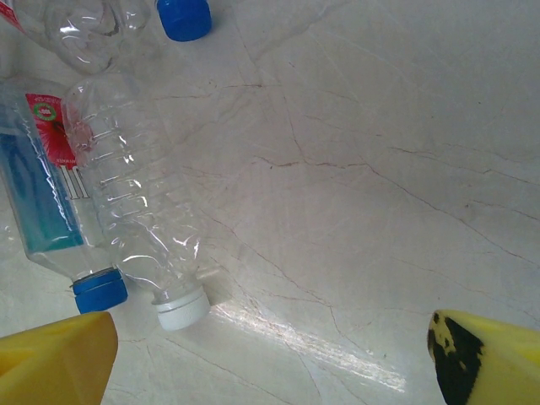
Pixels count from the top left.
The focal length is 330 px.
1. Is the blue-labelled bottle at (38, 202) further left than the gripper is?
Yes
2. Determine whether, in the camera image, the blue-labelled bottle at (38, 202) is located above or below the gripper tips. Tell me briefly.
In the camera image, the blue-labelled bottle at (38, 202) is above the gripper tips.
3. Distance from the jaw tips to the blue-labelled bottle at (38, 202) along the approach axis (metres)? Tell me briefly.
The axial distance from the jaws to the blue-labelled bottle at (38, 202) is 0.114 metres.
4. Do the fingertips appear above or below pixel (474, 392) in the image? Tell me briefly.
In the image, the fingertips are above pixel (474, 392).
